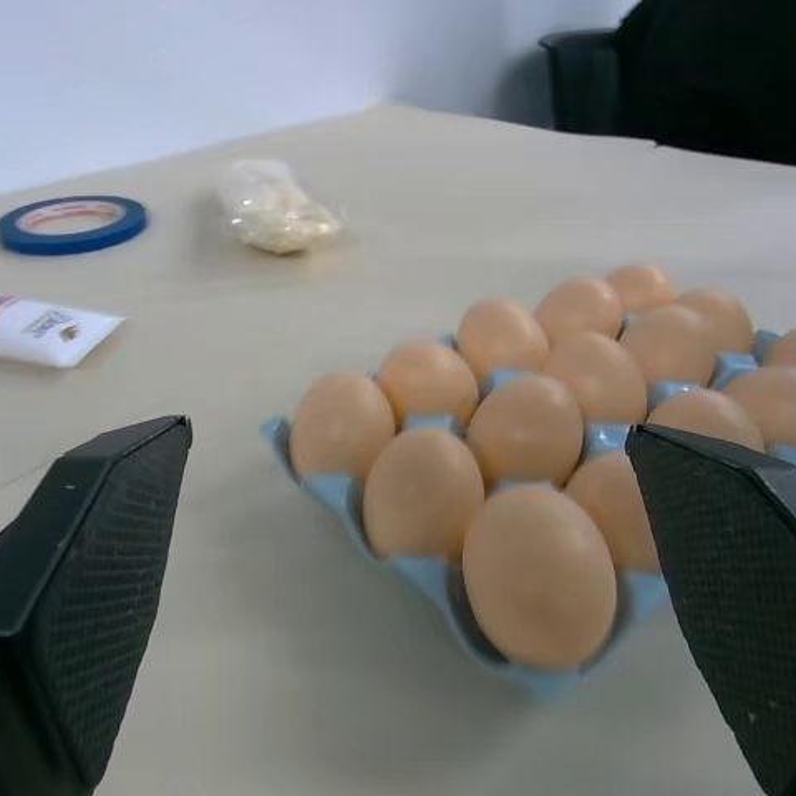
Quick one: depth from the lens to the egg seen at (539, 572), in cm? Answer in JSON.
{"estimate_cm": 17}
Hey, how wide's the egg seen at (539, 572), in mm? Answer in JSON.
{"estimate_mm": 40}
